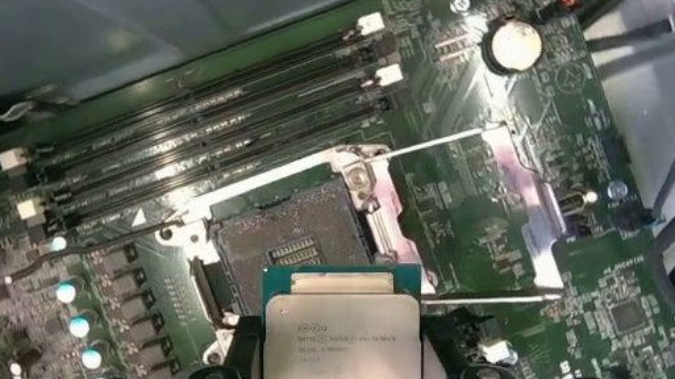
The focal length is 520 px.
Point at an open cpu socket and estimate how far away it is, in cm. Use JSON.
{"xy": [286, 242], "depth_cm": 21.4}
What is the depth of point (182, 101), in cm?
21.5
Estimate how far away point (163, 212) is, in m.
0.217
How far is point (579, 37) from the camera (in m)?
0.215
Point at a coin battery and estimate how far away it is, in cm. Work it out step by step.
Location: (512, 45)
Edge pixels: (480, 46), (544, 46)
Size in pixels = 544 − 480 = 64 px
Physical size ≈ 2.5 cm
Depth = focal length × physical size / size in pixels = 520 × 2.5 / 64 = 20.3 cm
